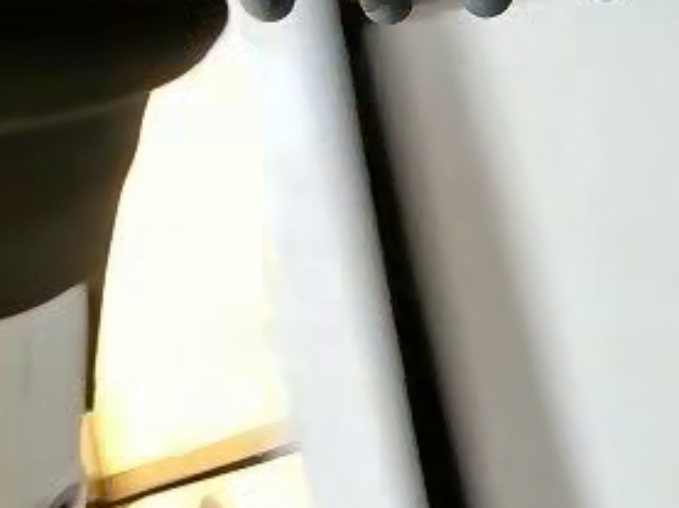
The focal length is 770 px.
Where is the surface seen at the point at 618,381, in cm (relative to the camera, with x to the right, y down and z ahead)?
(14.1, 6.4, 38.5)

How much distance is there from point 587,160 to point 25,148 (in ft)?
1.19

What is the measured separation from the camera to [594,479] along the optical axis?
0.38 meters

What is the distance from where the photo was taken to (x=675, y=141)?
1.277 ft

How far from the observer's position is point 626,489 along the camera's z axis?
1.255ft

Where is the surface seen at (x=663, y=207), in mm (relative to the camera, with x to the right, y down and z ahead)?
(166, -24, 388)

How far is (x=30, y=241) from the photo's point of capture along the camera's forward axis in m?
0.07

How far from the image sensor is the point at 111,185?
0.07 m

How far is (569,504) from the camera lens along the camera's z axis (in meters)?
0.38

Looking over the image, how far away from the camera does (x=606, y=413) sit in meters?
0.38

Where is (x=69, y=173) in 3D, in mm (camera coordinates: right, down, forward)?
(-23, -7, 66)

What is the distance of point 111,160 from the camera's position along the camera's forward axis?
2.73 inches

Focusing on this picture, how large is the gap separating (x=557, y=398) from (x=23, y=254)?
35.1 centimetres

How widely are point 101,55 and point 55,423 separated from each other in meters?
0.04

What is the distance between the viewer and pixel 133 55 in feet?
0.21
